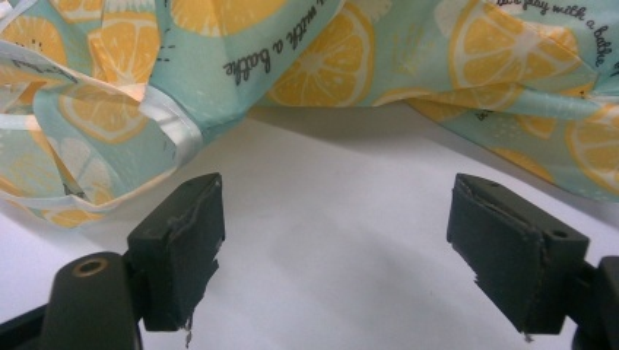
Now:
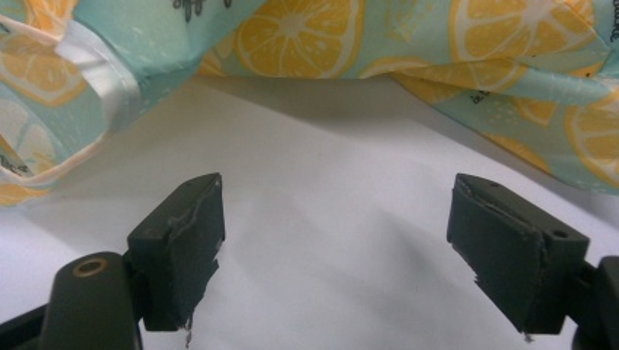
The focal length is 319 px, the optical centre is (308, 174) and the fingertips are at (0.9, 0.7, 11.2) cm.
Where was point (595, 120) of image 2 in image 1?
[593, 132]
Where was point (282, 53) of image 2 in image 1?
[304, 86]
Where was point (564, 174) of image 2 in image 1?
[567, 183]
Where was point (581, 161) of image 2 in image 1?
[582, 170]
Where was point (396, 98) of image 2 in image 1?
[408, 119]
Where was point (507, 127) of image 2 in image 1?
[511, 141]
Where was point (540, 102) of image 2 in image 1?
[540, 118]
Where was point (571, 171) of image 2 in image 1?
[574, 180]
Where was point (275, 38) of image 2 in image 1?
[297, 74]
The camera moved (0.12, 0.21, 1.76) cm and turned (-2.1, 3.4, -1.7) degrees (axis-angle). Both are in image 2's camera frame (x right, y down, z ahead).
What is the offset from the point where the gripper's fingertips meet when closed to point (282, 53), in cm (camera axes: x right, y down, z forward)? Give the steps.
Match in image 1: (304, 86)
Lens distortion: small
Corrected for the turn = (304, 86) rotated by (2.1, -3.4, 1.7) degrees = (288, 73)
Disparity in y = 73 − 53 = 20 px
Pixels from centre = 73 − 174 = -101 px
Depth = (focal length × move down − pixels from centre × move ahead) / disparity = (319 × 0.21 − (-101) × 1.76) / 20 = (66.99 − (-177.76)) / 20 = 244.75 / 20 = 12.2 cm
Right of the camera = (x − centre x) × depth / focal length = (282 − 308) × 12.2 / 319 = -1.0 cm
Down from the camera = (y − centre y) × depth / focal length = (53 − 174) × 12.2 / 319 = -4.6 cm
From the fingertips = (right, down, depth) − fingertips = (-1.0, -4.6, 12.2) − (0.9, 0.7, 11.2) = (-1.9, -5.3, 1.0) cm
Would the fingertips close on that exact spot? no
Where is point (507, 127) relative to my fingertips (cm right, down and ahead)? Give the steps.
Match in image 1: (511, 141)
Lens distortion: small
Corrected for the turn = (511, 141) rotated by (2.1, -3.4, 1.7) degrees = (487, 136)
Disparity in x = 487 − 507 = -20 px
Pixels from centre = 487 − 308 = 179 px
Depth = (focal length × move right − pixels from centre × move ahead) / disparity = (319 × 0.12 − 179 × 1.76) / (-20) = (38.28 − 315.04) / (-20) = -276.76 / (-20) = 13.8 cm
Right of the camera = (x − centre x) × depth / focal length = (507 − 308) × 13.8 / 319 = 8.6 cm
Down from the camera = (y − centre y) × depth / focal length = (127 − 174) × 13.8 / 319 = -2.0 cm
From the fingertips = (right, down, depth) − fingertips = (8.6, -2.0, 13.8) − (0.9, 0.7, 11.2) = (7.7, -2.7, 2.6) cm
Would the fingertips close on that exact spot? no
